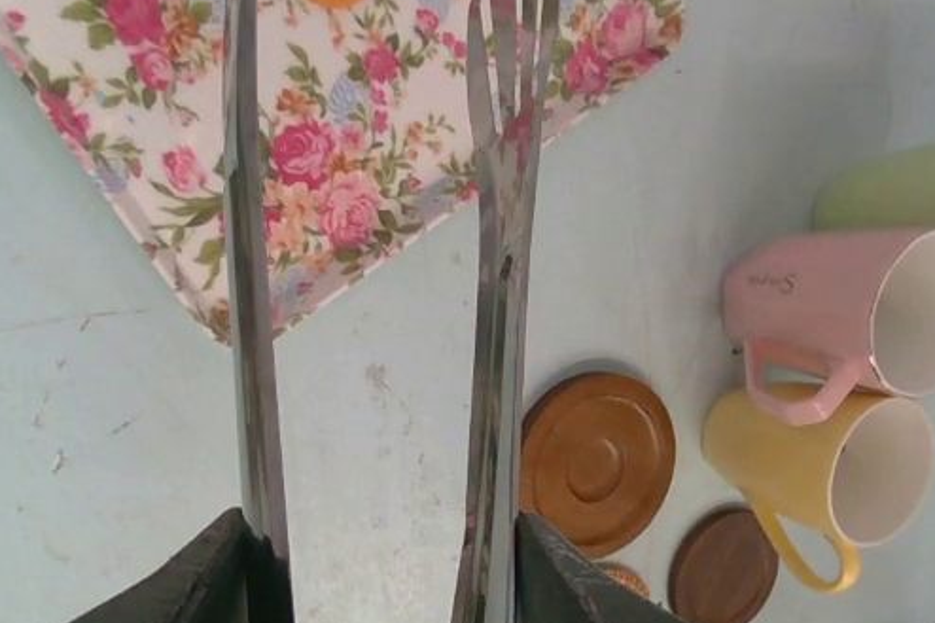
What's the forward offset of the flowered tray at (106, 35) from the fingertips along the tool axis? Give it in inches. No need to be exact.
10 in
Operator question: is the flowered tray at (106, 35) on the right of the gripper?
no
